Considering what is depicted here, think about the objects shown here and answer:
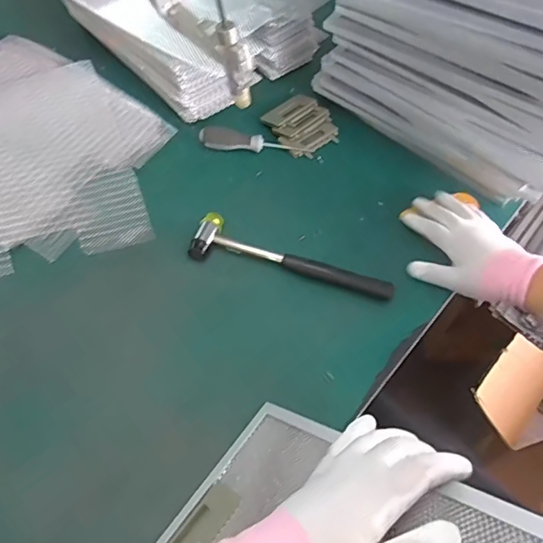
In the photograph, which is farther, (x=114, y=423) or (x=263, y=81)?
(x=263, y=81)

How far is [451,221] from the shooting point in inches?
23.28

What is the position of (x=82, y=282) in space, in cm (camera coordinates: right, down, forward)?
(-22.0, 1.3, 57.4)

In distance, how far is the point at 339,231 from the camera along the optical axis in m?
0.634

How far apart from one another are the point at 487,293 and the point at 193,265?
34.4 centimetres

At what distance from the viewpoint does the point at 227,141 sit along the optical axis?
67.9 cm

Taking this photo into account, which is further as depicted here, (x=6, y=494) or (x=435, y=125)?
(x=435, y=125)

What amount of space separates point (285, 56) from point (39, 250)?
465 mm

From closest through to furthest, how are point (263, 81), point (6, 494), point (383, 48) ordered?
point (6, 494)
point (383, 48)
point (263, 81)

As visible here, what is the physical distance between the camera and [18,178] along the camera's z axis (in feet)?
2.004

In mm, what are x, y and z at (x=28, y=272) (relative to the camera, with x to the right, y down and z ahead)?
(-280, 1, 568)

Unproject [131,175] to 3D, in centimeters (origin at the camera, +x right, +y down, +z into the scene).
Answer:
(-18.1, -12.5, 63.3)

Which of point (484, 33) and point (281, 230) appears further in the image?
point (281, 230)

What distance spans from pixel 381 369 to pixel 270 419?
0.445 ft

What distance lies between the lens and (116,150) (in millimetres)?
646

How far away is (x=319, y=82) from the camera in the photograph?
2.318 feet

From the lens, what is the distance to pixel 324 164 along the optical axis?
68.1cm

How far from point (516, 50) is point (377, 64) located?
18.8cm

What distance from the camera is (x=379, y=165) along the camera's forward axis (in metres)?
0.687

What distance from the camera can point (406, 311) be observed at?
21.87 inches

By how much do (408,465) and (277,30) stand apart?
64.2 cm

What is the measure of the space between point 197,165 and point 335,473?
46.0 centimetres

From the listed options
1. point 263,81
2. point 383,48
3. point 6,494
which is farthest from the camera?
point 263,81
